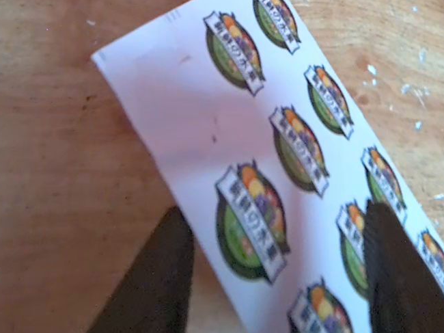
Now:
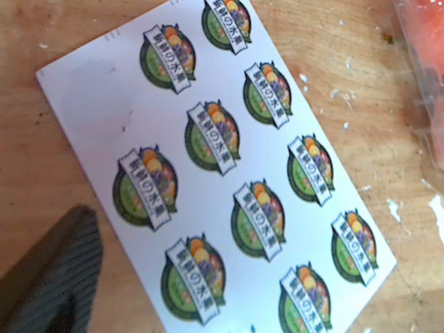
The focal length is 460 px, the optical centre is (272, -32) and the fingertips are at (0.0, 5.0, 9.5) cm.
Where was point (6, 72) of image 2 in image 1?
[51, 50]
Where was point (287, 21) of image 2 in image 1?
[355, 5]
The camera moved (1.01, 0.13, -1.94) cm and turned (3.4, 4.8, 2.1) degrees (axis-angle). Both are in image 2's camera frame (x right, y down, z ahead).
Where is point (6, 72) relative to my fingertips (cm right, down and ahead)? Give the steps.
Same point in image 1: (51, 50)
Lens distortion: small, but non-square pixels can throw off triangulation
Depth by eye ≈ 13.8 cm
Right of the camera ≈ -8.0 cm
Down from the camera ≈ 2.9 cm
Offset = (right, down, depth) − fingertips = (-8.0, 2.9, 13.8) − (0.0, 5.0, 9.5) = (-8.0, -2.1, 4.3) cm
If I closed now, would that point be between the fingertips? no
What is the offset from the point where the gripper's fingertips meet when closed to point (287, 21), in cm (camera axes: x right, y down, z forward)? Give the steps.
Same point in image 1: (355, 5)
Lens distortion: small
With the camera's turn undone = (355, 5) rotated by (-3.4, -4.8, -2.1) degrees = (318, 30)
Disparity in x = 318 − 287 = 31 px
Pixels from centre = 318 − 272 = 46 px
Depth = (focal length × move right − pixels from centre × move ahead) ÷ disparity = (460 × 1.01 − 46 × (-1.94)) ÷ 31 = (464.6 − (-89.24)) ÷ 31 = 553.84 ÷ 31 = 17.9 cm
Right of the camera ≈ 0.6 cm
Down from the camera ≈ 1.9 cm
Offset = (right, down, depth) − fingertips = (0.6, 1.9, 17.9) − (0.0, 5.0, 9.5) = (0.6, -3.1, 8.4) cm
If I closed now, would that point be between the fingertips? no
